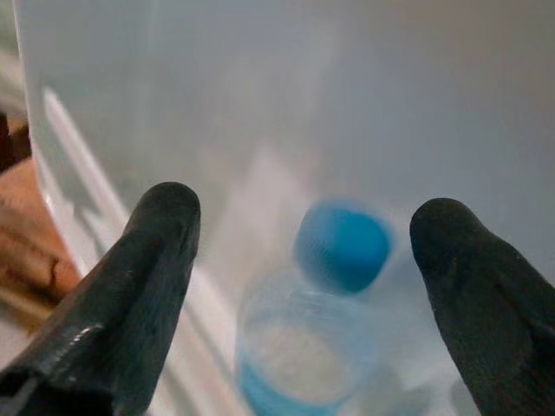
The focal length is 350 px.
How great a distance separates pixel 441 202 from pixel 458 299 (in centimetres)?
2.7

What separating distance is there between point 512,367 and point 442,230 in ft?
0.107

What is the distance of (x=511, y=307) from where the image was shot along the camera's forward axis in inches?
2.46

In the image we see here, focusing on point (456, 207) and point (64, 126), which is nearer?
point (456, 207)

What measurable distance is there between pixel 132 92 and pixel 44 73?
0.059 m

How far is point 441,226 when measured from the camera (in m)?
0.087

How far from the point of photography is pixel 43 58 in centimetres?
23.8

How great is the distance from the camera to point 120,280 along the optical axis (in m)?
0.060

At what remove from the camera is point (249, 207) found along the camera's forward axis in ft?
0.738

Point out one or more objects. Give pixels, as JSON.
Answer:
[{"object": "bottle", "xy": [324, 321]}]

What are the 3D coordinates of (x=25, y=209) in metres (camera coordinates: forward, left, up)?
(0.414, 0.295, -0.005)

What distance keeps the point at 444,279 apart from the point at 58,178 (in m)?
0.274

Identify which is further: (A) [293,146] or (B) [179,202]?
(A) [293,146]

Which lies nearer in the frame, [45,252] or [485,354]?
[485,354]

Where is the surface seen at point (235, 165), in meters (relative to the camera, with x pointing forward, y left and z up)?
(0.224, 0.025, 0.026)

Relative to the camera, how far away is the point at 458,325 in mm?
78

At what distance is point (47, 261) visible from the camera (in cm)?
43.7

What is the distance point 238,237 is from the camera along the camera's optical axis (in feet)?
0.780
